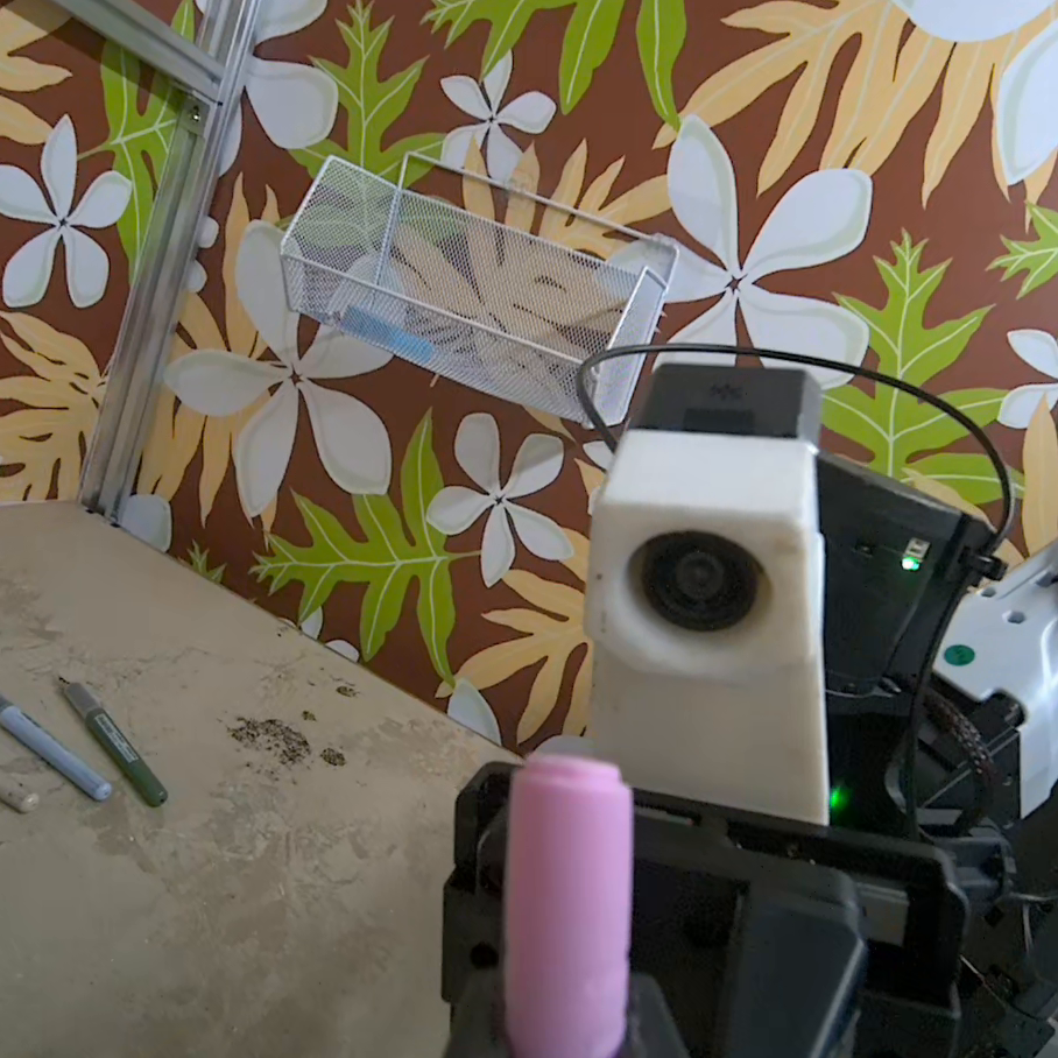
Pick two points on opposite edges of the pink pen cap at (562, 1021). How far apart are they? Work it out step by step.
True span ≈ 1.2 cm
Opposite edges: (504, 1019), (625, 1024)
Apparent span = sqrt((625 - 504)^2 + (1024 - 1019)^2) = 121 px
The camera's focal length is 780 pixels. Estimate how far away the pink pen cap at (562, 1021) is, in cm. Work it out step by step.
Depth = focal length * true span / apparent span = 780 * 1.2 / 121 = 7.7 cm
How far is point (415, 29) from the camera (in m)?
0.675
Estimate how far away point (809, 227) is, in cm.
62.2
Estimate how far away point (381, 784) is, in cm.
56.3
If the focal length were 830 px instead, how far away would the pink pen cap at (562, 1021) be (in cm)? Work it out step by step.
Depth = focal length * true span / apparent span = 830 * 1.2 / 121 = 8.2 cm
